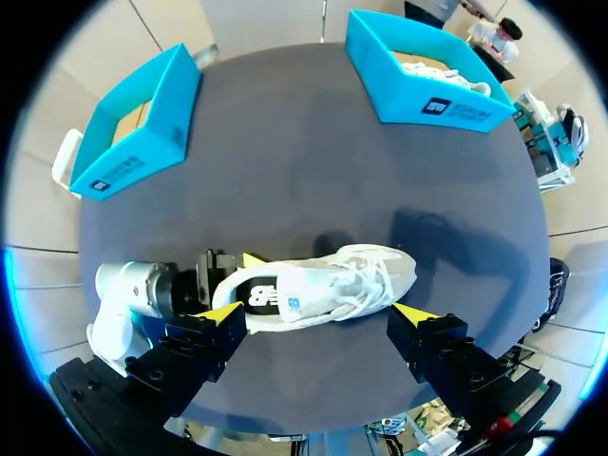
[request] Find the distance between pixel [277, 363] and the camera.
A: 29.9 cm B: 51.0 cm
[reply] A
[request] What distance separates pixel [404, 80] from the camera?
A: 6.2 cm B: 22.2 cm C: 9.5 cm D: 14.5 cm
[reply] B
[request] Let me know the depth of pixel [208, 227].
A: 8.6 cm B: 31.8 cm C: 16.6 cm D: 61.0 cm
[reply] B
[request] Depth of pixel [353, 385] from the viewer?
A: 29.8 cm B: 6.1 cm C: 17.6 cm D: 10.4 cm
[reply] A
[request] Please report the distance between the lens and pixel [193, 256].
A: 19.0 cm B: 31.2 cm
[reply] B
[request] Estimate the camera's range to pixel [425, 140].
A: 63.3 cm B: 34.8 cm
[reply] B
